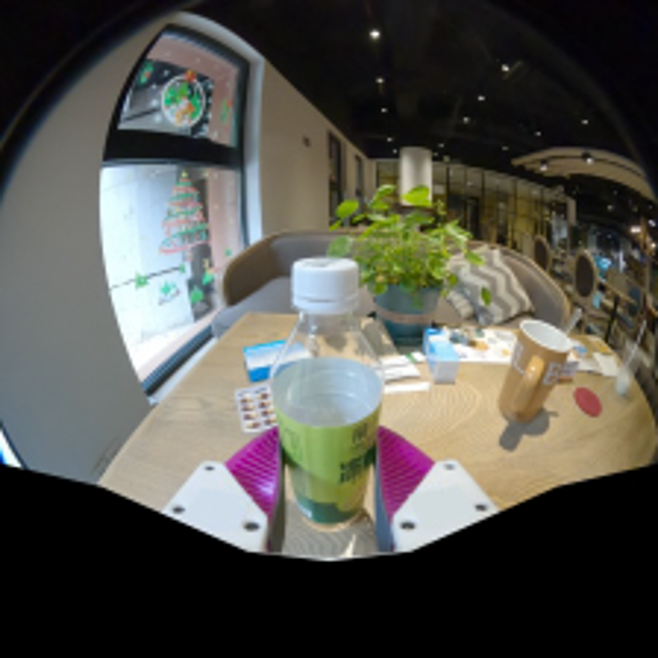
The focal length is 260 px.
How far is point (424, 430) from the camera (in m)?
0.292
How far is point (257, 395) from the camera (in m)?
0.356
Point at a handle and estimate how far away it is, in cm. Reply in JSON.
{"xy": [533, 374], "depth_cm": 21.1}
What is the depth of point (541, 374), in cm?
22.9
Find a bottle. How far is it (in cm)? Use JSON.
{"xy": [327, 380], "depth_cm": 9.7}
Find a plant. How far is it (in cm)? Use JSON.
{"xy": [395, 251], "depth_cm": 40.8}
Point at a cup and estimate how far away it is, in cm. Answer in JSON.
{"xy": [539, 353], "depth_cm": 22.7}
